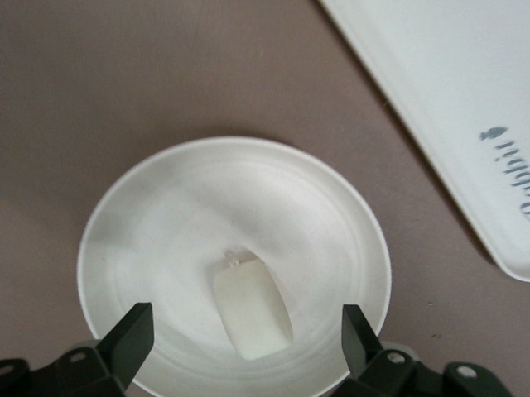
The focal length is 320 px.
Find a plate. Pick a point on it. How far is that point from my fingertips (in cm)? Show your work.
Where the fingertips would meet: pixel (247, 323), depth ~ 16.4 cm
Plate: pixel (166, 199), depth ~ 20.0 cm
Ahead = object depth - fingertip depth = 20.0 - 16.4 = 3.6 cm
Right of the fingertips ~ -5.2 cm
Down from the fingertips ~ -6.4 cm
Straight-line distance = sqrt(ahead**2 + right**2 + down**2) = sqrt(3.6**2 + (-5.2)**2 + (-6.4)**2) = 9.0 cm
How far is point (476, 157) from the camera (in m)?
0.21
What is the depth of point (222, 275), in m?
0.21
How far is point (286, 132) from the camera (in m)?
0.20
